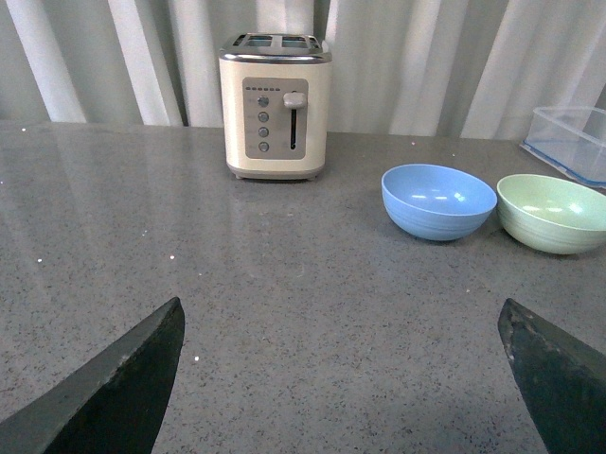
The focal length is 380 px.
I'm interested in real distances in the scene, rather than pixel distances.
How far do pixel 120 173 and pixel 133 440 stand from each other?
1.920 ft

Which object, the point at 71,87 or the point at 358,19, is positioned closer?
the point at 358,19

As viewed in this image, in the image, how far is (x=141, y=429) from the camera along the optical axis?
0.08m

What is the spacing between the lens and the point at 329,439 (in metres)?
0.25

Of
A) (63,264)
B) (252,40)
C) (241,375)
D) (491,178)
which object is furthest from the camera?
(491,178)

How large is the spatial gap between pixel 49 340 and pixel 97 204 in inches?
9.38

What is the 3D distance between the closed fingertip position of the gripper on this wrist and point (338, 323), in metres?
0.25

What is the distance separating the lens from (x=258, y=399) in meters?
0.27

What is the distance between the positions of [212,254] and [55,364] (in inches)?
6.90

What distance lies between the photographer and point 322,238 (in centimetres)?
45.2

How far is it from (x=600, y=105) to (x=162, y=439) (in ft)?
3.08

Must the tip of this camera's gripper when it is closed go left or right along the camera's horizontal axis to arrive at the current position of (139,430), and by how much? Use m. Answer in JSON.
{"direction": "left", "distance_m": 0.043}

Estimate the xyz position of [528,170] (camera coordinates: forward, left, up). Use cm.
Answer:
(66.1, -39.9, 10.9)

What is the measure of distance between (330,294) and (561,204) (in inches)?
13.73

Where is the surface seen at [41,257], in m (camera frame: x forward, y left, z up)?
(0.400, 0.280, -0.027)

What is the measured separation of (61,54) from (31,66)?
6.4cm

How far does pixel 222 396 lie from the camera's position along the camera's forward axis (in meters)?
0.27

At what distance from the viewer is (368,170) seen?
2.056 ft

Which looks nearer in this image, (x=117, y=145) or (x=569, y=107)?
(x=117, y=145)

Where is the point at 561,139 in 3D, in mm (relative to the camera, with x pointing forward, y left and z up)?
(669, -462, 167)

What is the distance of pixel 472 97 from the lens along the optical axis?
0.75 m

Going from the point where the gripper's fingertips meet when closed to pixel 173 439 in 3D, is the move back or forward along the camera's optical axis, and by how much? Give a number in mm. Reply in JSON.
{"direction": "forward", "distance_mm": 145}

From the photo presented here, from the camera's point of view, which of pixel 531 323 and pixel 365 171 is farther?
pixel 365 171

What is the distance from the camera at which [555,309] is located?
0.37 meters

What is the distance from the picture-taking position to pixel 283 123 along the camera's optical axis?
51.1 centimetres

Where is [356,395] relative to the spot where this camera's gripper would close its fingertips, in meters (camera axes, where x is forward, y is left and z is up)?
(0.177, -0.031, -0.100)

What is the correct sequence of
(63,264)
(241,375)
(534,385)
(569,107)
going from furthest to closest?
(569,107) > (63,264) > (241,375) > (534,385)
